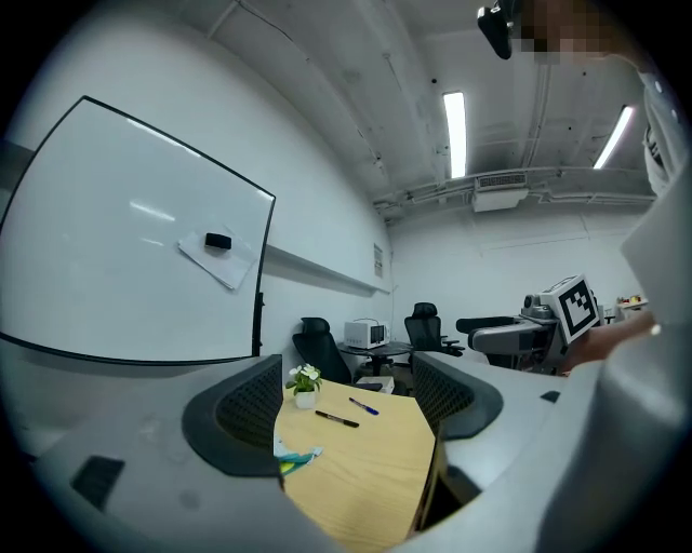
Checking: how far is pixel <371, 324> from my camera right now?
Pixel <371, 324> lies at roughly 1.48 meters from the camera.
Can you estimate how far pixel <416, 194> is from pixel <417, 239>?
A string stretched from pixel <417, 239> to pixel <416, 194> would measure 0.88 meters.
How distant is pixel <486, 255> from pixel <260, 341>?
Pixel <486, 255> lies at a distance from pixel <260, 341> of about 3.45 meters.
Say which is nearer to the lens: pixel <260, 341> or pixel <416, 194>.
Looking at pixel <260, 341> and pixel <416, 194>, what sits nearer the lens is pixel <260, 341>.
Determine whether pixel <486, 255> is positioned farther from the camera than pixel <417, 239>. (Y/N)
N
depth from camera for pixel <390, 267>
The distance between the camera and pixel <390, 267> comes out to 3.30 meters.
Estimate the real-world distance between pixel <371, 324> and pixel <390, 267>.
The straight-line distance between pixel <371, 324> and pixel <390, 267> is 2.03 meters.
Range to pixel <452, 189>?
The camera is separated from pixel <452, 189> by 2.44 meters.
